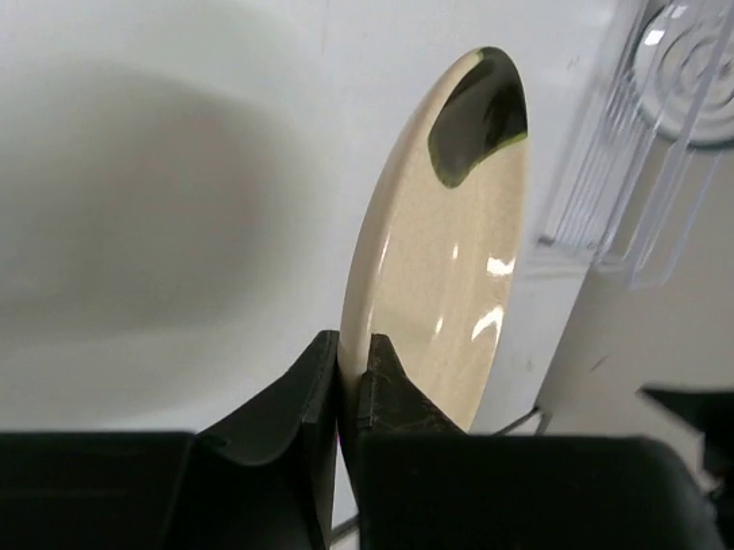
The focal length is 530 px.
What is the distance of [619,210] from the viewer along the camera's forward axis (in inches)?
33.02

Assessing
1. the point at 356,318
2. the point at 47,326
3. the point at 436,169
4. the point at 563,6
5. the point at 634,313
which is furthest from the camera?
the point at 634,313

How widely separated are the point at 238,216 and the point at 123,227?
6.0cm

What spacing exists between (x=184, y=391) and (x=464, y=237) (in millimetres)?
174

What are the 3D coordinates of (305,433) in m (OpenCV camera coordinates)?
(-0.009, 0.024, 0.079)

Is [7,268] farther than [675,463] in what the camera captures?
Yes

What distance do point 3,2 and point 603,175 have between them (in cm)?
73.3

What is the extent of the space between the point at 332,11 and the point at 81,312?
0.188 metres

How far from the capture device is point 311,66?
0.897ft

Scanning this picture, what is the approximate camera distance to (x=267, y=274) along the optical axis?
0.996ft

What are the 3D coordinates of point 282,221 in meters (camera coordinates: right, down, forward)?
(-0.047, -0.030, 0.298)

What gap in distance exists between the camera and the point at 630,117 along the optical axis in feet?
2.398

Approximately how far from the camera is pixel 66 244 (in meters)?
0.211

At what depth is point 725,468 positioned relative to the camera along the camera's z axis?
1.444ft

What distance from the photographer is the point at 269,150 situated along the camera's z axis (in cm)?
27.2

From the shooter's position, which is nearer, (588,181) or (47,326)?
(47,326)

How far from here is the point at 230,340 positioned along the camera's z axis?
29.9 centimetres

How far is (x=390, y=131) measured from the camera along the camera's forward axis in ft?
1.128

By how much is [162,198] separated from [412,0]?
0.625 feet

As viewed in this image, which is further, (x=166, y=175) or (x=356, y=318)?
(x=166, y=175)

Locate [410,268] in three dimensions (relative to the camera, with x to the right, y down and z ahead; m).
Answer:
(0.015, -0.002, 0.187)

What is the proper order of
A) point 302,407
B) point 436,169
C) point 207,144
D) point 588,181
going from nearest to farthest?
point 302,407
point 436,169
point 207,144
point 588,181

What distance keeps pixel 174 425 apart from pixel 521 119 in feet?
0.769
